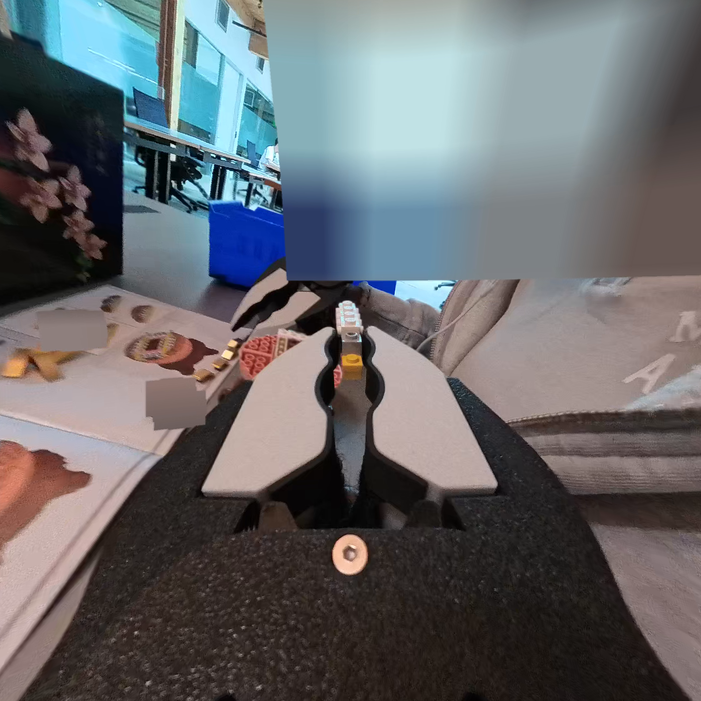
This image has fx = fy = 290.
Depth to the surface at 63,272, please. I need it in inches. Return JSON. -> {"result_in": 11.4}
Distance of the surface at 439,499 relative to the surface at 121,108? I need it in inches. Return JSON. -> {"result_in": 16.5}
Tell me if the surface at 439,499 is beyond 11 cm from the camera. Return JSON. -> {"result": false}
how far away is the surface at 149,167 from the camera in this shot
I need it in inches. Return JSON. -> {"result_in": 106.2}
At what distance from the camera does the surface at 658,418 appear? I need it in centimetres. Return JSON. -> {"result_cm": 11.3}
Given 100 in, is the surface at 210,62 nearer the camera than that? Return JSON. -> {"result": false}
